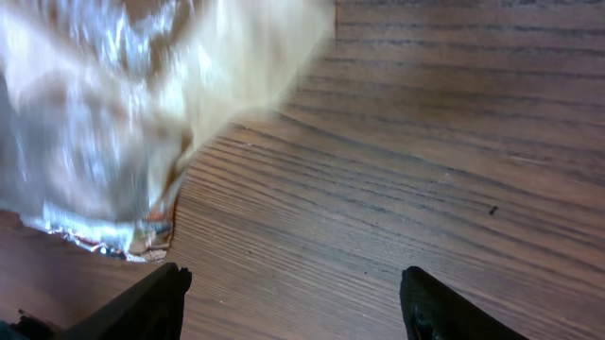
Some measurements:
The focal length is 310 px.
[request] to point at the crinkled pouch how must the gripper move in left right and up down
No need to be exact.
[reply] Needs 4 inches left and 2 inches up to point at the crinkled pouch.
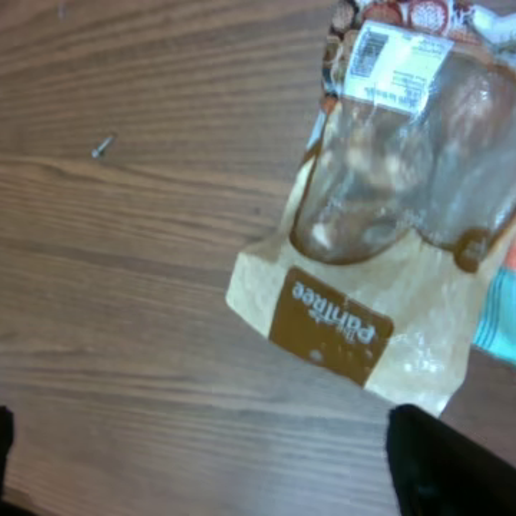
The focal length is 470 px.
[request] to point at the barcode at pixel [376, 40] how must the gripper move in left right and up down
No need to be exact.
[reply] Needs 3 inches right and 3 inches up to point at the barcode at pixel [376, 40].
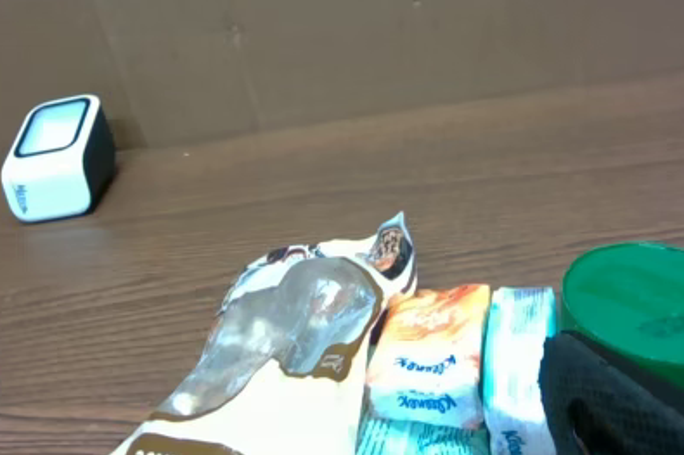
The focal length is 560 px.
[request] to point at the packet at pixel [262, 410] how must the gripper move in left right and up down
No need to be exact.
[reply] Needs 0 inches left and 5 inches down to point at the packet at pixel [262, 410].
